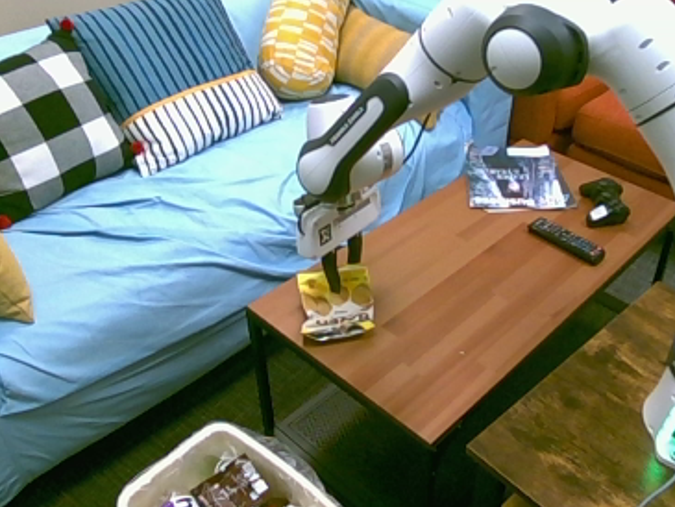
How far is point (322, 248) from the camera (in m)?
1.229
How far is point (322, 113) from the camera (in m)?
1.162
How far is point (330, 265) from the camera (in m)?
1.273
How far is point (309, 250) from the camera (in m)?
1.209
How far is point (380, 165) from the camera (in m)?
1.123
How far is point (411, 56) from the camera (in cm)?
96.4
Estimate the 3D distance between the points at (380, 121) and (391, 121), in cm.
1.6
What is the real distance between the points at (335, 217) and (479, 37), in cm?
45.6
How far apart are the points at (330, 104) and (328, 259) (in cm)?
27.3
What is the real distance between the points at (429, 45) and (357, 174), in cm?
23.4
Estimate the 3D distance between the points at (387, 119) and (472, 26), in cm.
17.0
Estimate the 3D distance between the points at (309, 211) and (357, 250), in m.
0.162
